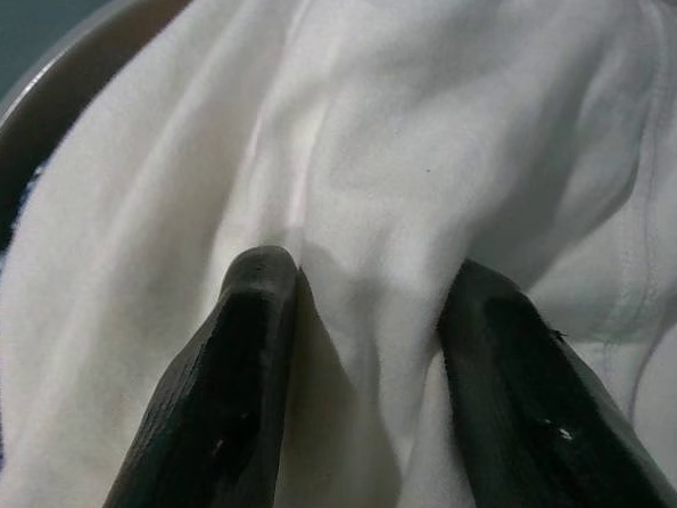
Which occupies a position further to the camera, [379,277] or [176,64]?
[176,64]

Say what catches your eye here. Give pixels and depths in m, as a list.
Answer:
- white cloth (364, 145): 0.096 m

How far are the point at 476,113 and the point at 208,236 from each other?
6.6 centimetres

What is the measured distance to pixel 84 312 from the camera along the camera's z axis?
0.306ft

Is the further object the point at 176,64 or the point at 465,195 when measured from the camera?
the point at 176,64

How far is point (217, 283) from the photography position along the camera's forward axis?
10.3 cm

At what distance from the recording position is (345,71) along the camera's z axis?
10.4 centimetres

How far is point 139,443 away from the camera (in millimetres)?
60

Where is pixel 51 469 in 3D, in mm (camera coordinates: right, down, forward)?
(-50, 38, 80)

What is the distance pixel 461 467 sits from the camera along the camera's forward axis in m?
0.08

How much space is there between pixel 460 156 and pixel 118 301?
75 millimetres

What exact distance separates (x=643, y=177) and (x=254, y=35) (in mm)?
107

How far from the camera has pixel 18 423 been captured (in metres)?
0.09

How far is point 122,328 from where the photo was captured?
0.302 feet

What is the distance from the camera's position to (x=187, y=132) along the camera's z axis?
109mm

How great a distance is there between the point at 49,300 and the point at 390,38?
9.4 cm

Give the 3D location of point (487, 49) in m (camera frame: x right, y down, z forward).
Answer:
(0.034, -0.047, 0.105)
